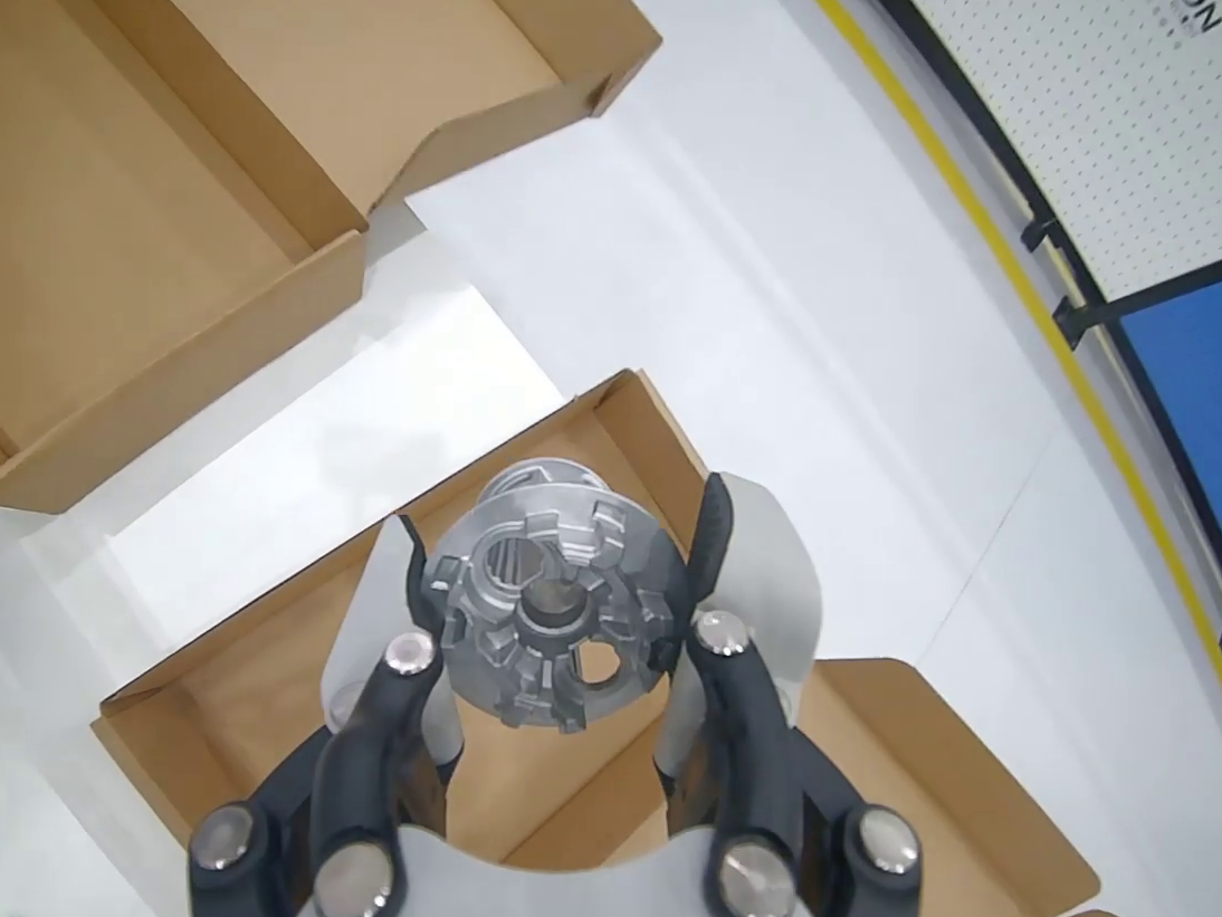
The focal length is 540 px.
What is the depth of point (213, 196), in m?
0.308
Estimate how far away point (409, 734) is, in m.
0.078
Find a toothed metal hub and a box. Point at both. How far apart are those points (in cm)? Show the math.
Toothed metal hub: at (559, 584), depth ≈ 11.2 cm
Box: at (152, 125), depth ≈ 29.9 cm
Difference across the image ≈ 34.4 cm
Depth difference = 29.9 - 11.2 = 18.7 cm
Straight-line distance = sqrt(difference across the image^2 + depth difference^2) = sqrt(34.4^2 + 18.7^2) = 39.2 cm
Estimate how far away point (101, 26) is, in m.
0.290
